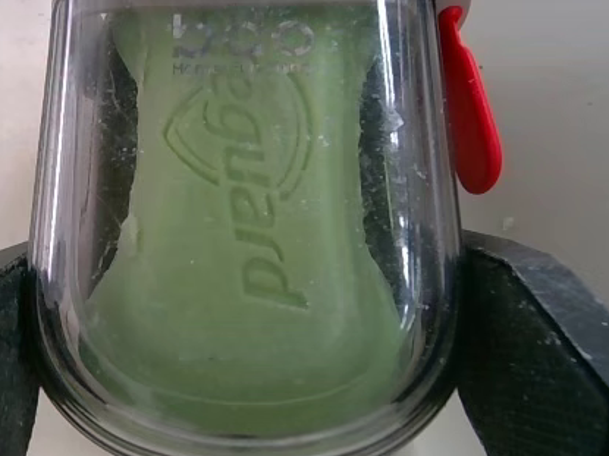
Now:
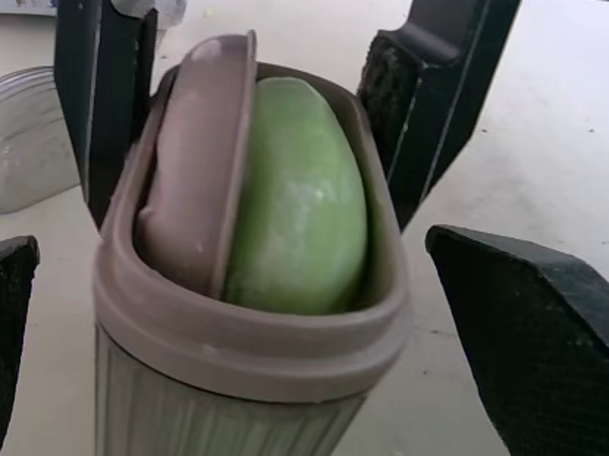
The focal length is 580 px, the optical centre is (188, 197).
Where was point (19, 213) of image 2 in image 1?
out of view
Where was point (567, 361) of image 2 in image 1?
on the gripper
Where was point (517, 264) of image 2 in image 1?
on the gripper
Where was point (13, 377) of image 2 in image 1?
on the gripper
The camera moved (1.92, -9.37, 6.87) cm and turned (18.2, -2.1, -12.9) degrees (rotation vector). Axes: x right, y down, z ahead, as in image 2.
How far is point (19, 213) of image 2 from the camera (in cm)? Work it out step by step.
In image 1: out of view, so can't triangulate
Depth by eye ~ 19.2 cm
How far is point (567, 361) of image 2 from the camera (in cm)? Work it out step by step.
In image 1: it moves with the camera, so can't triangulate
Depth by eye ~ 6.7 cm
